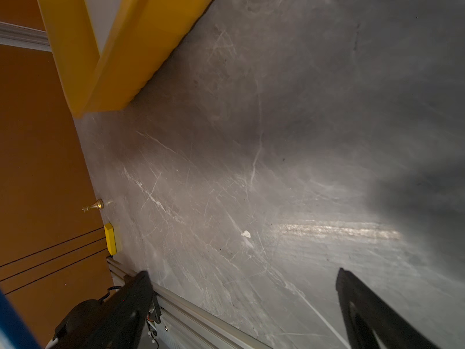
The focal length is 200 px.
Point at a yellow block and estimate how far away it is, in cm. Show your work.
Pixel: (110, 233)
Endpoints: (108, 223), (113, 255)
Span in the image = sqrt((113 - 108)^2 + (255 - 223)^2) = 32 px
Real span: about 9.5 cm
Distance from the camera = focal length * real span / span in the image = 200 * 9.5 / 32 = 59.4 cm
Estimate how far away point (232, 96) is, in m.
0.180
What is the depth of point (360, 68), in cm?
11.3
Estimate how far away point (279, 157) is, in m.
0.160
